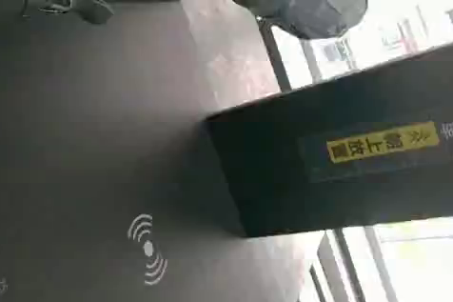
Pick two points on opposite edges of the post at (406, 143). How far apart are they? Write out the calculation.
True span ≈ 13.2 cm
Opposite edges: (383, 66), (428, 217)
Span in pixels = √((428 − 383)² + (217 − 66)²) = 158 px
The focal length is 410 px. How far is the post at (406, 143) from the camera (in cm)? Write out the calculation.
Distance from the camera = focal length × true span / span in pixels = 410 × 13.2 / 158 = 34.3 cm
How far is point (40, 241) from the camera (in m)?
0.242
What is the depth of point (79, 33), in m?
0.338
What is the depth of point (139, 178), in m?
0.346
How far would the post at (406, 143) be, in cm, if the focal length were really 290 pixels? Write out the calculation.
Distance from the camera = focal length × true span / span in pixels = 290 × 13.2 / 158 = 24.2 cm
